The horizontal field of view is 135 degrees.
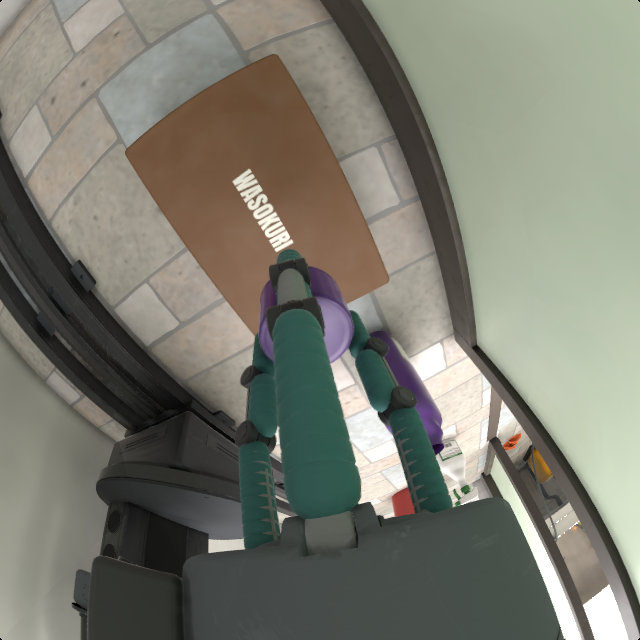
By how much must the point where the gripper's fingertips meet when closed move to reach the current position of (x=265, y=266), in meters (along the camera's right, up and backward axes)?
(-0.054, 0.063, -0.141)

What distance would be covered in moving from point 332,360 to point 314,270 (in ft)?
0.19

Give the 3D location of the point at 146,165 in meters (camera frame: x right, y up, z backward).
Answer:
(-0.192, 0.171, -0.224)

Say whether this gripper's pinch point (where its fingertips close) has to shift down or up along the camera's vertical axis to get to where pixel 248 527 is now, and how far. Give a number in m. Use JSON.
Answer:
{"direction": "down", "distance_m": 0.085}

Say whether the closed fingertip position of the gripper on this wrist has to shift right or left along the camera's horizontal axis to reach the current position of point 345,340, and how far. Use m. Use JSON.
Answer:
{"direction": "right", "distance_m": 0.026}

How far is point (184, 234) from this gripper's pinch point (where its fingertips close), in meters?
0.20

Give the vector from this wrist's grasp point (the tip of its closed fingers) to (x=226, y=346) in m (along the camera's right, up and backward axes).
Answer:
(-0.173, -0.053, -0.337)

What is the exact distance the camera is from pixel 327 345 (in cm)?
16.4

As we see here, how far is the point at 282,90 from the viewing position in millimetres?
210

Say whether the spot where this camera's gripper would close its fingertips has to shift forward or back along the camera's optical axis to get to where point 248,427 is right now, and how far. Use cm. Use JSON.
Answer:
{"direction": "back", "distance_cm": 5.0}

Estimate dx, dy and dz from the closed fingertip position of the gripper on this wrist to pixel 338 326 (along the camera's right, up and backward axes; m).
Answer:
(0.022, -0.005, 0.019)

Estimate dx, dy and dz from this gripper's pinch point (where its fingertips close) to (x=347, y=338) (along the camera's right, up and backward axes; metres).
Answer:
(0.027, -0.012, 0.013)

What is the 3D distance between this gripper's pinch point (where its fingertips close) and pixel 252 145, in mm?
202

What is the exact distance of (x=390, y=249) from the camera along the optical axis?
17.97 inches

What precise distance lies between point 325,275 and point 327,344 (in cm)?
4.5

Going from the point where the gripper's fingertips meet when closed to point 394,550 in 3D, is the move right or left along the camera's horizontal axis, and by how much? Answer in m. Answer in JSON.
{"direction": "right", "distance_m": 0.022}

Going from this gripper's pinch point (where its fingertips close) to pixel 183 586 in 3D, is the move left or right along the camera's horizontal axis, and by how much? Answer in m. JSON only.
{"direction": "left", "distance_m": 0.020}

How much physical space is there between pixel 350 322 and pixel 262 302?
56 millimetres

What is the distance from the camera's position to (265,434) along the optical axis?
12.7 cm

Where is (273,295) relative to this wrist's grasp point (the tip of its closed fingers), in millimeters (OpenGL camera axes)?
(-16, 13, 22)
